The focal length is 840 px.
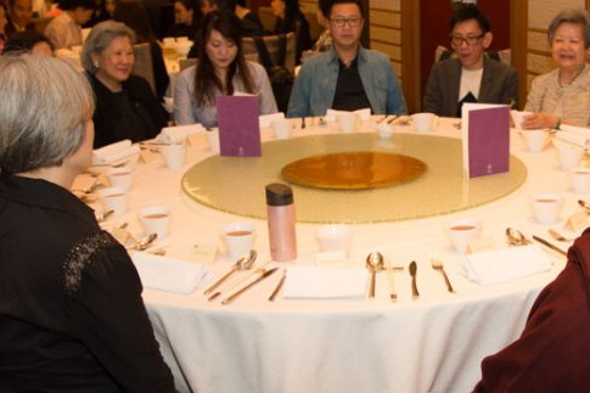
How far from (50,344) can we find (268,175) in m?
1.34

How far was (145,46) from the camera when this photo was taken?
19.3ft

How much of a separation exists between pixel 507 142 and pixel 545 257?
0.80 metres

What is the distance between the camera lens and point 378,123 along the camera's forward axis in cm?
378

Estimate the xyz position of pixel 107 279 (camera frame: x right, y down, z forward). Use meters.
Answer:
(-0.34, 0.15, 1.62)

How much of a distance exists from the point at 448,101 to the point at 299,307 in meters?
2.53

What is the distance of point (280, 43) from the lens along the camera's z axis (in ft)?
21.7

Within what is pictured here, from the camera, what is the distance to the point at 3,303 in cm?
164

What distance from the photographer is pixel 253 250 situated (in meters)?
2.23

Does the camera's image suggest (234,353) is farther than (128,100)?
No

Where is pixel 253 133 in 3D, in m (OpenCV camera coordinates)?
(-0.15, -0.24, 3.17)

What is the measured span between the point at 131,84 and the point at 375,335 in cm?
260

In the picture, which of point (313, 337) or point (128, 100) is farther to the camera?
point (128, 100)

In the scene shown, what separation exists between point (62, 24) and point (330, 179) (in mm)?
3713

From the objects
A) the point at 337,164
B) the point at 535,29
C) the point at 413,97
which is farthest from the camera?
the point at 413,97

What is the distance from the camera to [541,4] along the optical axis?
588cm

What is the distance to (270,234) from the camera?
7.02ft

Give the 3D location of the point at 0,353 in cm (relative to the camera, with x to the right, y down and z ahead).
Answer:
(-54, 29, 168)

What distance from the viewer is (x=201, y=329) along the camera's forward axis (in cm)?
197

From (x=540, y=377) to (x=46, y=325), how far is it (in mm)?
901

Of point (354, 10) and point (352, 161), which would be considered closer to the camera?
point (352, 161)

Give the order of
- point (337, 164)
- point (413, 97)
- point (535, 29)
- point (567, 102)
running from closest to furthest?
point (337, 164), point (567, 102), point (535, 29), point (413, 97)

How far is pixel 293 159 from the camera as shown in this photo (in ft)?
10.2
